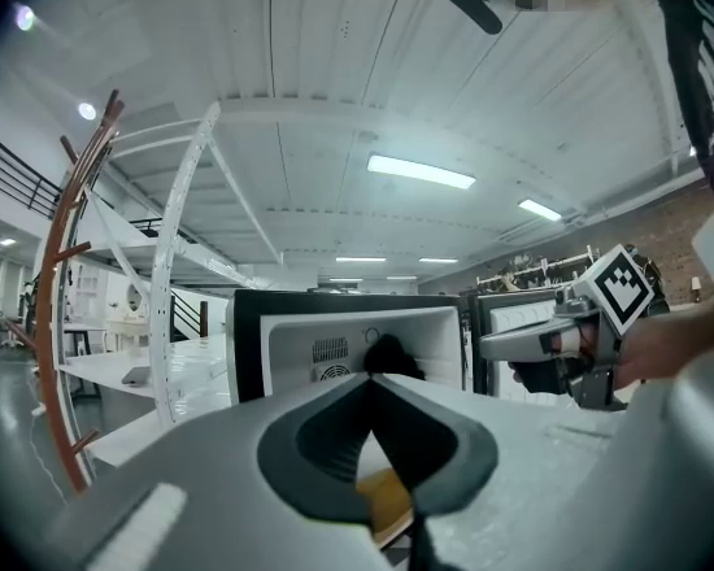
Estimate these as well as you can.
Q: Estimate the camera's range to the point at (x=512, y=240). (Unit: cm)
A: 382.4 centimeters.
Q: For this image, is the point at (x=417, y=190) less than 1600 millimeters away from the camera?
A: No.
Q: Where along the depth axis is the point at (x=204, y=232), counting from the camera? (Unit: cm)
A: 133.3 centimeters.
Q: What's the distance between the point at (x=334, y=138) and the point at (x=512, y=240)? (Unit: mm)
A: 4518 millimeters.
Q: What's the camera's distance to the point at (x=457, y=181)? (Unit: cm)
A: 174.5 centimeters.
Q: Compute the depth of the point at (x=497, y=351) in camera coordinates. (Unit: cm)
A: 17.2 centimeters.
